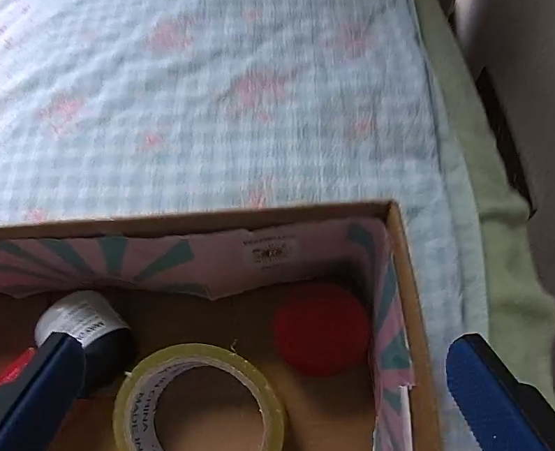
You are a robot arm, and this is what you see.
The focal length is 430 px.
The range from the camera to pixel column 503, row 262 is 29.3 cm.
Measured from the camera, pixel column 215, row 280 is 24.2 cm away.
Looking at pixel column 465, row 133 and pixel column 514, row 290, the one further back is pixel column 465, row 133.
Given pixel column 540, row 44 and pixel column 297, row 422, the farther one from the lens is pixel column 540, row 44.
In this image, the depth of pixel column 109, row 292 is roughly 27.5 cm.
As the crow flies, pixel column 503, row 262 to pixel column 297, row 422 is 19.1 cm.
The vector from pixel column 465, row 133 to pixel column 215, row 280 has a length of 24.4 cm.
